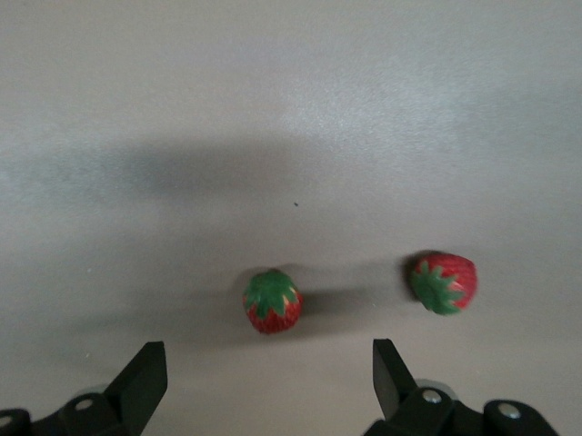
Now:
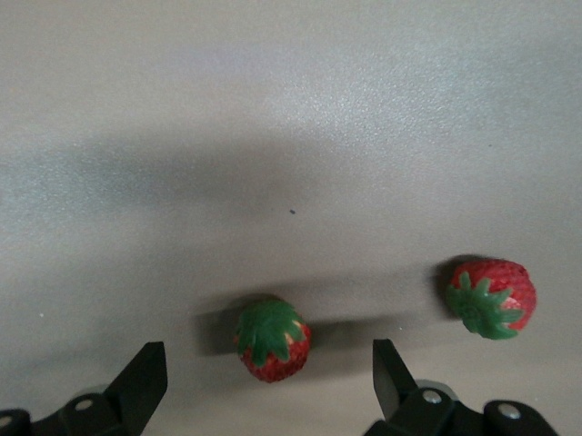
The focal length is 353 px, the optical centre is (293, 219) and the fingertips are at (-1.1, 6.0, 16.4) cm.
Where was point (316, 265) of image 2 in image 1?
[311, 248]
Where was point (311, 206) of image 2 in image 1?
[311, 201]
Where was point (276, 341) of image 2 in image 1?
[276, 300]
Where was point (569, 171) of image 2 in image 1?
[514, 191]
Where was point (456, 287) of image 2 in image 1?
[417, 272]
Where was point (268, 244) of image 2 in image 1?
[274, 228]
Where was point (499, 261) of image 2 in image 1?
[452, 255]
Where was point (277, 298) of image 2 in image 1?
[278, 270]
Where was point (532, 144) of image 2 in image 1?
[486, 168]
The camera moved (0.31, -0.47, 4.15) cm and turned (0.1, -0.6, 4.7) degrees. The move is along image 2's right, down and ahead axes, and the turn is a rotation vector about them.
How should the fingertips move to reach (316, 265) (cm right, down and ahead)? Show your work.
Same point in image 1: (311, 248)
Lens distortion: small
With the camera's turn undone = (311, 248) rotated by (-0.1, 0.6, -4.7) degrees = (317, 247)
Shift in y = 247 - 265 = -18 px
Pixels from centre = 247 - 219 = 28 px
Depth = (focal length · move down - pixels from centre · move ahead) / shift = (353 · (-0.47) - 28 · 4.15) / (-18) = (-165.91 - 116.2) / (-18) = -282.11 / (-18) = 15.7 cm
Right of the camera = (x - centre x) · depth / focal length = (316 - 293) · 15.7 / 353 = 1.0 cm
Down from the camera = (y - centre y) · depth / focal length = (265 - 219) · 15.7 / 353 = 2.0 cm
From the fingertips = (right, down, depth) - fingertips = (1.0, 2.0, 15.7) - (-1.1, 6.0, 16.4) = (2.1, -4.0, -0.7) cm
Between the fingers? no
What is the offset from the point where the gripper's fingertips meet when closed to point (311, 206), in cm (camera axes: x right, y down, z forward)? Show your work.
Same point in image 1: (311, 201)
Lens distortion: small
With the camera's turn undone = (311, 201) rotated by (-0.1, 0.6, -4.7) degrees = (313, 200)
Shift in y = 200 - 206 = -6 px, too small to triangulate
Depth ≈ 15.0 cm
Right of the camera = (x - centre x) · depth / focal length = (311 - 293) · 15.0 / 353 = 0.8 cm
Down from the camera = (y - centre y) · depth / focal length = (206 - 219) · 15.0 / 353 = -0.6 cm
From the fingertips = (right, down, depth) - fingertips = (0.8, -0.6, 15.0) - (-1.1, 6.0, 16.4) = (1.9, -6.6, -1.4) cm
Between the fingers? no
